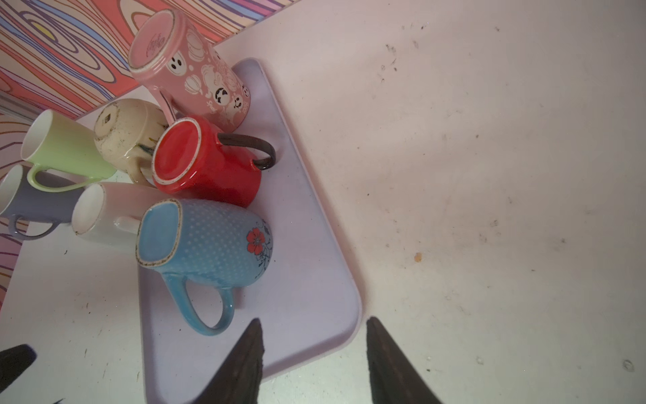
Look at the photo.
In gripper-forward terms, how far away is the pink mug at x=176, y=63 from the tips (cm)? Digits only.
21.0
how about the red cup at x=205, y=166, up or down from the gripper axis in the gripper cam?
up
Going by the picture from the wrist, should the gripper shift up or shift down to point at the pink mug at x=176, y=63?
up
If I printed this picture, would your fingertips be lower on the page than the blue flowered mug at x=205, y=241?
yes
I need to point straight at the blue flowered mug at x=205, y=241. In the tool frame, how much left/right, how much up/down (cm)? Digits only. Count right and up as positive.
-8.1, -2.0
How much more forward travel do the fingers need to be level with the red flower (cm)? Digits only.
12.3
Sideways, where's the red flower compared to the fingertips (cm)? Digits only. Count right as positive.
-5.3
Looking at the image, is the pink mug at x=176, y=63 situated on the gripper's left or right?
left
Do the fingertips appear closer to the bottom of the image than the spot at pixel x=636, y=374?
no
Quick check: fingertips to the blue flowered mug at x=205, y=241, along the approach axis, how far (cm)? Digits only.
8.6
